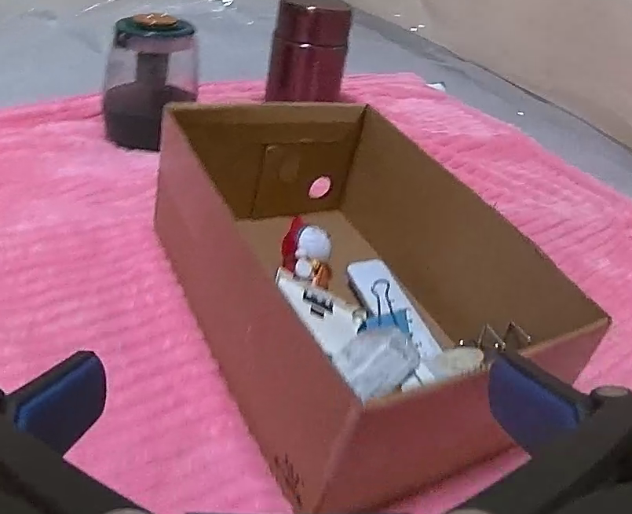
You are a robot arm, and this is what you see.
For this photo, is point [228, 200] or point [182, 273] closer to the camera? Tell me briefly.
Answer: Point [182, 273], by the look of it.
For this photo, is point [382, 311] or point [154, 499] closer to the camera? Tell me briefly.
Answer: Point [154, 499], by the look of it.
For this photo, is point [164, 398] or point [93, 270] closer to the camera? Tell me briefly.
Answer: Point [164, 398], by the look of it.
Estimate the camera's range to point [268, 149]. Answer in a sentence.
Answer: Point [268, 149] sits about 55.4 cm away.
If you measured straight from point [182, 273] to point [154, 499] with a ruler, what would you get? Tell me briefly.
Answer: Just about 20.0 cm.
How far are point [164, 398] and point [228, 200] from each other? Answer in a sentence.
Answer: It comes to 23.4 cm.
